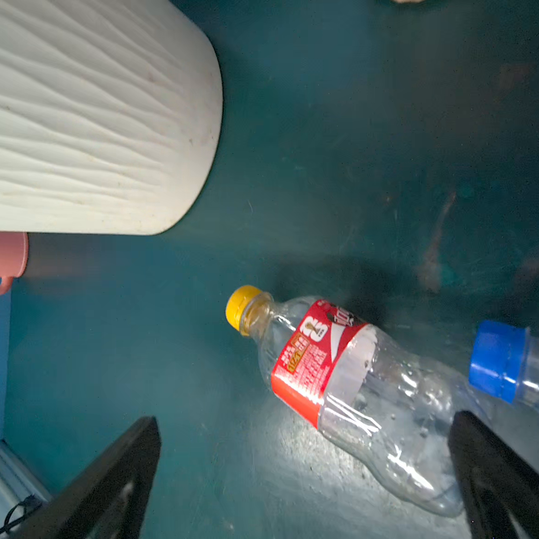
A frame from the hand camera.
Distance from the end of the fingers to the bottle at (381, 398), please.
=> The bottle at (381, 398) is 2.6in away.
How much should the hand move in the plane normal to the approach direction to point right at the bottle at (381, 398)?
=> Go 1.6in to the right and 1.3in down.
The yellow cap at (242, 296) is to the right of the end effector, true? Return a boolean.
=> False
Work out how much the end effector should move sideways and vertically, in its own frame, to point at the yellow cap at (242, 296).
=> Go 1.3in to the left and 1.2in down.
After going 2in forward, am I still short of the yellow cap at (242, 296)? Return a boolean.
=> True
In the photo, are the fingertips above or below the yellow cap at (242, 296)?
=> The fingertips appear below the yellow cap at (242, 296) in the photo.
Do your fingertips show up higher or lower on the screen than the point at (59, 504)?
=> In the picture, the fingertips appear higher than the point at (59, 504).
